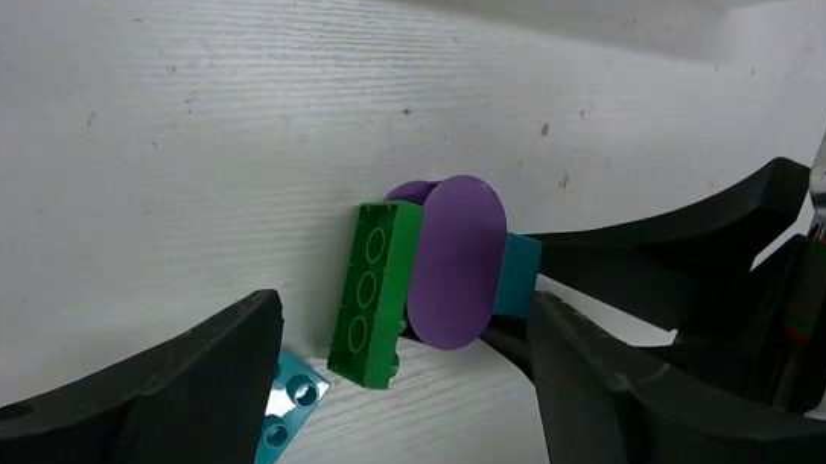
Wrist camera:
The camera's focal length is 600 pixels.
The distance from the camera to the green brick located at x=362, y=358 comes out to 19.9 centimetres.
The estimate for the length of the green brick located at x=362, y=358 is 6.2 centimetres.
